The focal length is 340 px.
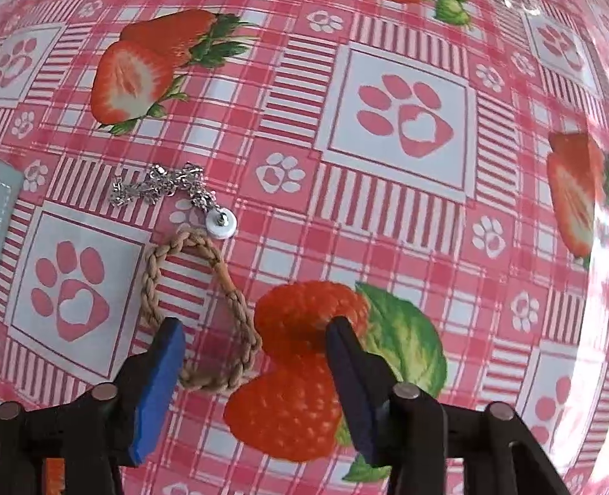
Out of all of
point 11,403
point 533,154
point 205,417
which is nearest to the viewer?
point 11,403

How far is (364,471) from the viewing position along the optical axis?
0.119 meters

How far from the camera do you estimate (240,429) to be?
11.9cm

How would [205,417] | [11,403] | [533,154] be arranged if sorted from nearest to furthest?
[11,403] → [205,417] → [533,154]

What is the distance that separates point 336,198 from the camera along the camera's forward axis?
13.6 centimetres

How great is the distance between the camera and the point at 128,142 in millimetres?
136

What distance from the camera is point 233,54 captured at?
0.145 meters

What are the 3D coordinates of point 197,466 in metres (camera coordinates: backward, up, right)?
(-0.115, -0.092, -0.041)

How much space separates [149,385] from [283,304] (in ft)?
0.206

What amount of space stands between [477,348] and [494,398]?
1.07 inches

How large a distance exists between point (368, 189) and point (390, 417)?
0.296ft

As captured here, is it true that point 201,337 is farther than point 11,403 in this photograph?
Yes

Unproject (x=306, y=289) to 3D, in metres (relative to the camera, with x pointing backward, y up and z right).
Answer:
(-0.130, -0.016, 0.001)

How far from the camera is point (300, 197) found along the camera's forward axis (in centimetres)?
13.6

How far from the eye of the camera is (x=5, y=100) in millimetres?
137

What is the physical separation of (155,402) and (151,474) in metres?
0.074

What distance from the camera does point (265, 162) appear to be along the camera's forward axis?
0.137 metres

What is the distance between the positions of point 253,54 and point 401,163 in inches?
3.44

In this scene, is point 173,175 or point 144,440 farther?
point 173,175

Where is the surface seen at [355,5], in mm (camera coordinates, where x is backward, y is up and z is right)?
(-155, 134, 34)

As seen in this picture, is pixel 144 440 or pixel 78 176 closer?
pixel 144 440

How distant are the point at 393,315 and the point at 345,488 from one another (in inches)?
3.03

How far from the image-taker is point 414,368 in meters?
0.127
